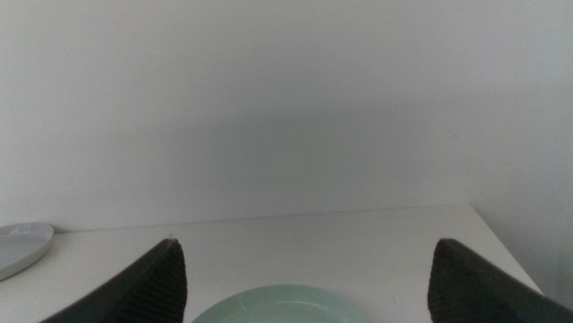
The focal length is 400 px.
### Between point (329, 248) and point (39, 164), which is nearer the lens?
point (329, 248)

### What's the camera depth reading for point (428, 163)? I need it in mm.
624 mm

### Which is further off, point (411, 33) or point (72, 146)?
point (72, 146)

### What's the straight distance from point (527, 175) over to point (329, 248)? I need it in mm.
328 mm

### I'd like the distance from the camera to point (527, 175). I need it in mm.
618 mm

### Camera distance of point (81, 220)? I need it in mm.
703 mm

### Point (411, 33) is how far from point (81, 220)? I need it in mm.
610 mm

